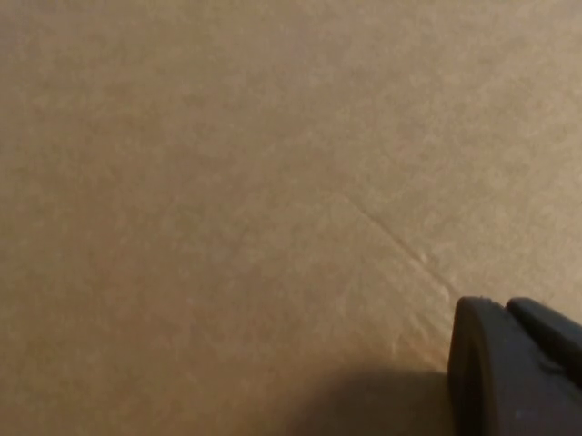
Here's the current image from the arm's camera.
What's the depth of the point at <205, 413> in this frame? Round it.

The camera is 12 cm from the point at <205, 413>.

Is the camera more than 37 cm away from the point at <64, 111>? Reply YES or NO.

NO

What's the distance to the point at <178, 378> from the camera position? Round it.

It's roughly 12 cm from the lens.

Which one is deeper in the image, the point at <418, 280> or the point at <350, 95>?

That's the point at <350, 95>.

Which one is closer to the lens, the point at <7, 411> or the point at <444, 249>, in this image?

the point at <7, 411>

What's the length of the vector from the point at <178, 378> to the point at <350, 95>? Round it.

It comes to 10 cm.

